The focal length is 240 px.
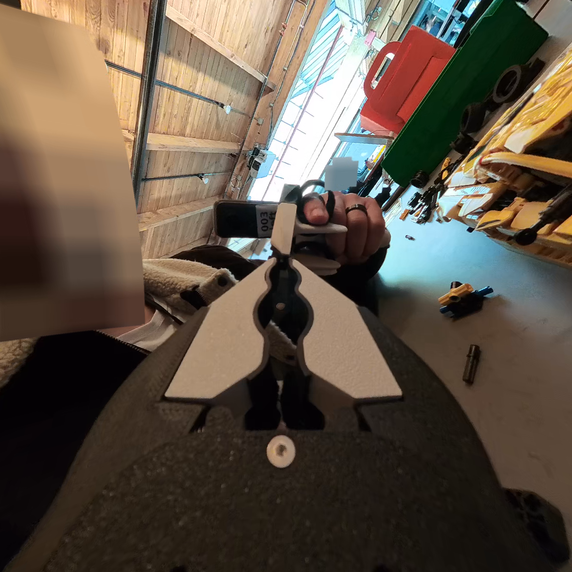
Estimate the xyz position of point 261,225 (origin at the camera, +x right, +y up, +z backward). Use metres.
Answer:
(-0.031, 0.074, -0.295)

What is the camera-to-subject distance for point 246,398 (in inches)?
2.75

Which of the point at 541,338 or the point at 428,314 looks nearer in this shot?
the point at 541,338

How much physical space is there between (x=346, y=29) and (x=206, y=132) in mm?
3822

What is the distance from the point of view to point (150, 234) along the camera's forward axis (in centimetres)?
425.9

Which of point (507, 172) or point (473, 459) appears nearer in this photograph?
point (473, 459)

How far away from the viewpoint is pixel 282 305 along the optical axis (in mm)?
342

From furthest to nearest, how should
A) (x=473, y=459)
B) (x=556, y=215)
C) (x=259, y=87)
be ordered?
(x=259, y=87), (x=556, y=215), (x=473, y=459)

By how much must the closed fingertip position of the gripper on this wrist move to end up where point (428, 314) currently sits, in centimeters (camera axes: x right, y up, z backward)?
(13.1, -4.1, -6.7)

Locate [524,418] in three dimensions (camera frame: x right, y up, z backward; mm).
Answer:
(107, -60, -108)

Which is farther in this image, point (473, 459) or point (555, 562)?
point (555, 562)

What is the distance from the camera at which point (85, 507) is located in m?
0.045

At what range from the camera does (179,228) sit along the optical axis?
4.963 meters

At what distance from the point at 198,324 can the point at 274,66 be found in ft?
19.459

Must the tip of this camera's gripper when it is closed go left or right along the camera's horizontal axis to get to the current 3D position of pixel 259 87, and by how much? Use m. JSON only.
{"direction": "left", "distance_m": 0.511}

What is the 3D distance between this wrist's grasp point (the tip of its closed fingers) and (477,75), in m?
0.557

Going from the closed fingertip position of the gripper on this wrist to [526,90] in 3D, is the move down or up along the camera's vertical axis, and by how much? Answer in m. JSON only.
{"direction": "up", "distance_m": 0.257}

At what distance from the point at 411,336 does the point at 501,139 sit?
0.510ft

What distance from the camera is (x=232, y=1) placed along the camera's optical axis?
309.4 centimetres

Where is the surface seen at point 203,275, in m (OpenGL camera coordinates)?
(-0.128, 0.017, -0.373)

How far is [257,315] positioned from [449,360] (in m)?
0.150

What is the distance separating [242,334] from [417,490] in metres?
0.059

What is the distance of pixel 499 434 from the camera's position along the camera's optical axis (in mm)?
112

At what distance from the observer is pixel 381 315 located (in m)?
0.312

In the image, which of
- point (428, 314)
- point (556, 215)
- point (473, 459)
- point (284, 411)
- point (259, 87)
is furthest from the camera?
point (259, 87)

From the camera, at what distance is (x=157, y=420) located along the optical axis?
0.059 meters

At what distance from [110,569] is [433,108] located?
0.651 meters
